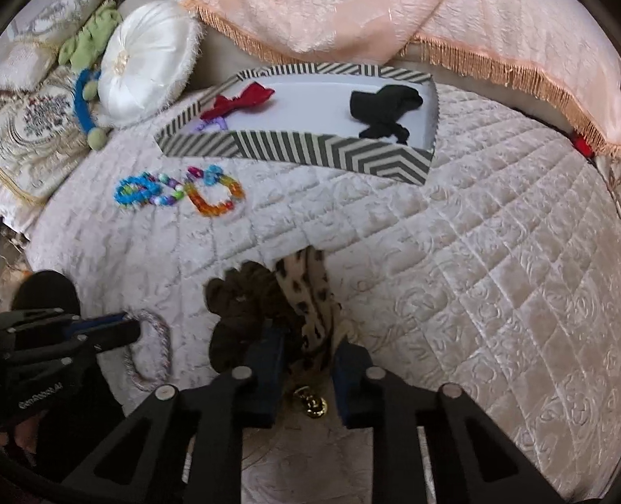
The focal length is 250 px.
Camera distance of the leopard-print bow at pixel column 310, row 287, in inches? 4.3 inches
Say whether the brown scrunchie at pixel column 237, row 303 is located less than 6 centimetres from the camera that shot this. nope
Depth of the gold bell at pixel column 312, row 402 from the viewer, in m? 0.106 metres
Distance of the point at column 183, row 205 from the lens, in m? 0.222 metres
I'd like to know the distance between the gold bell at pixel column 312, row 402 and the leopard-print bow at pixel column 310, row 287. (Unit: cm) 5.7 centimetres
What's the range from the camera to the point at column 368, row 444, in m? 0.097 metres
